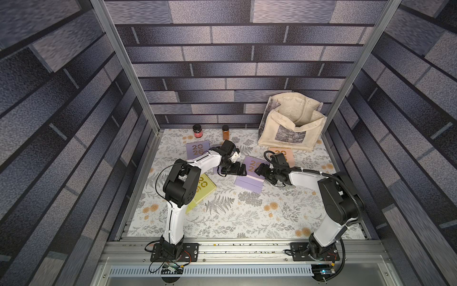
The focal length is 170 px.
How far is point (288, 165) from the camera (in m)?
0.785
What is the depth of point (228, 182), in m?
0.973
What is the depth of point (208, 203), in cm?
90.0
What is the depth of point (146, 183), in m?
0.969
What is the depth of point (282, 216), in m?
0.859
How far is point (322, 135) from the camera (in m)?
1.272
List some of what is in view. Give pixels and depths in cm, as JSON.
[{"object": "beige canvas tote bag", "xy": [295, 120], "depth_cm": 112.2}, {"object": "red-labelled dark jar", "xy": [197, 131], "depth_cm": 113.0}]
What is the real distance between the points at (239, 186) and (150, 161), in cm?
58.4
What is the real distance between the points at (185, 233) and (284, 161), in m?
0.568
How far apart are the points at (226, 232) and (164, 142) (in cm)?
69.6
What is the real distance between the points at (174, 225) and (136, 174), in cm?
56.4
